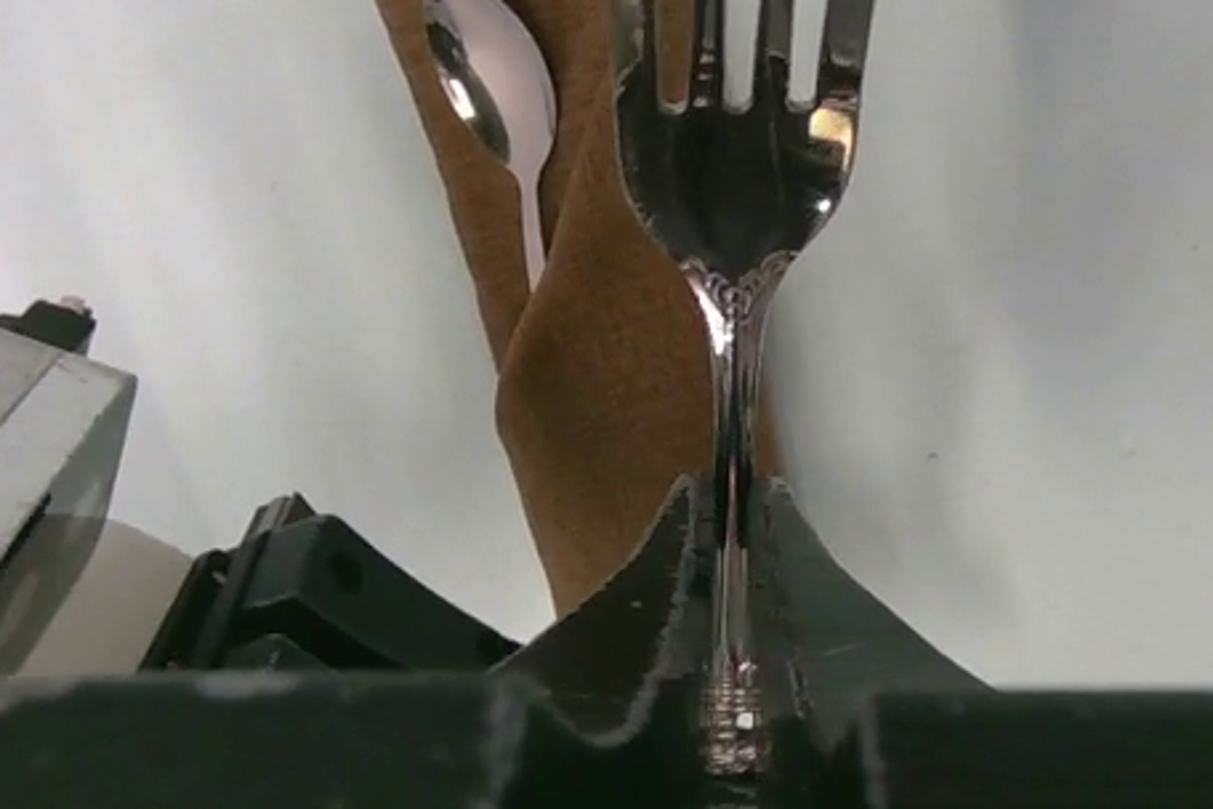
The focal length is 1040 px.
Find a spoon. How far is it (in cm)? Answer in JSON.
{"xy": [480, 59], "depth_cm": 24.9}
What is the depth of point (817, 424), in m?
0.265
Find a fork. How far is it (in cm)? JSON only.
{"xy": [746, 192], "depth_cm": 13.0}
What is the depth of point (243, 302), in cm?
37.3
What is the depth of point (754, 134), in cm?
12.9
